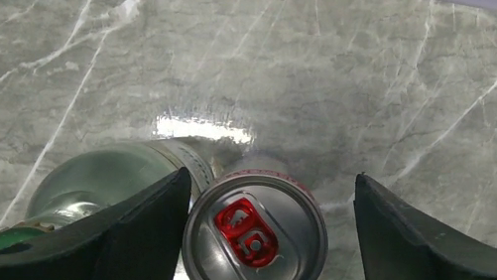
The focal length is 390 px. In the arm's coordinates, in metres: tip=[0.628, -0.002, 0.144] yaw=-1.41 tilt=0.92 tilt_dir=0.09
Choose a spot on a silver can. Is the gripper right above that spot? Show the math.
Silver can: at (254, 237)
Spot straight below the gripper: (271, 181)
Offset right in the picture ≈ -0.007 m
Offset up in the picture ≈ -0.018 m
Picture right, in the arm's axes = (cos(yaw), sin(yaw)) = (cos(-1.41), sin(-1.41)) = (0.160, -0.987)
Picture up, in the arm's axes = (-sin(yaw), cos(yaw)) = (0.987, 0.160)
Move = offset right · picture right + offset up · picture up = -0.007 · (0.160, -0.987) + (-0.018) · (0.987, 0.160) = (-0.019, 0.004) m
Goal = tip + move = (0.628, -0.002) + (-0.019, 0.004) = (0.609, 0.002) m
Distance to move = √((-0.019)² + 0.004²) = 0.019 m
Lined up (within 0.02 m)? 0.019 < 0.02, so yes
